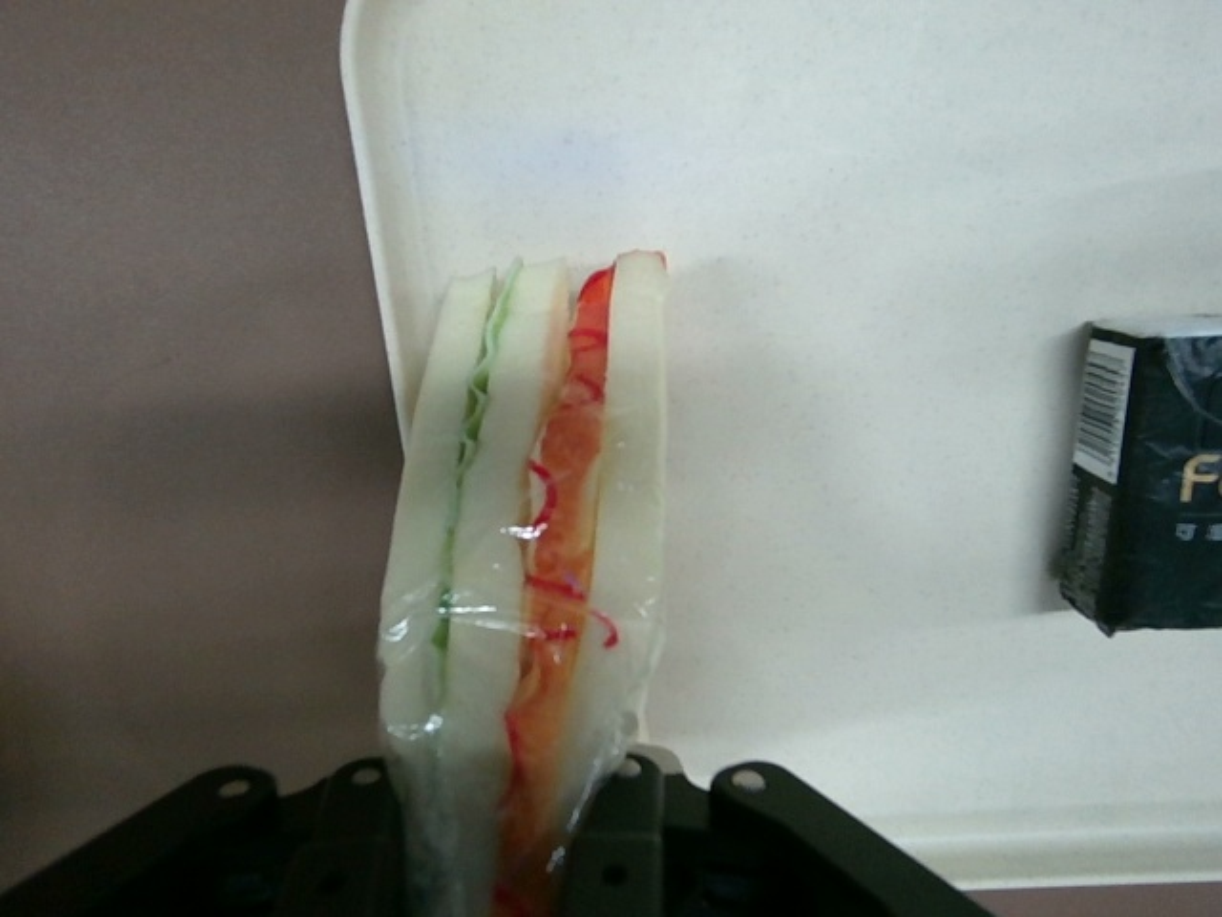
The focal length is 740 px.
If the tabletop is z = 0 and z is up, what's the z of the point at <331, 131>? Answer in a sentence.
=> It's 0.0 cm up.
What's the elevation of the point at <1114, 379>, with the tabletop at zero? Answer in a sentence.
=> It's 1.8 cm up.
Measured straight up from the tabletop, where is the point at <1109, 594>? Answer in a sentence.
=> It's 2.6 cm up.
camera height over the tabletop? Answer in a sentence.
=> The camera is at 19.2 cm.
